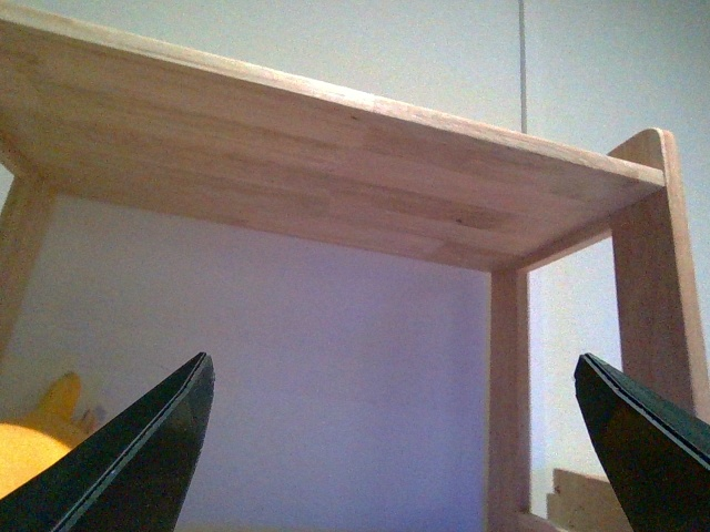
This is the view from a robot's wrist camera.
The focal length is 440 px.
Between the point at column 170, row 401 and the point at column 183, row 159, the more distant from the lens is the point at column 183, row 159.
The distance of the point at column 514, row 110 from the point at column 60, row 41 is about 65.9 centimeters.
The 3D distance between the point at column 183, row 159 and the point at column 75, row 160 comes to 13.0 centimeters.
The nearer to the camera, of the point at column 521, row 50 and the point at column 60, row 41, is the point at column 60, row 41.
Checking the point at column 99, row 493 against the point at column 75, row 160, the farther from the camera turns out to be the point at column 75, row 160.
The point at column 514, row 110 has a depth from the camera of 73.9 centimeters.
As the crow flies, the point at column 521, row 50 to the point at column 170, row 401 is 88.3 centimeters.
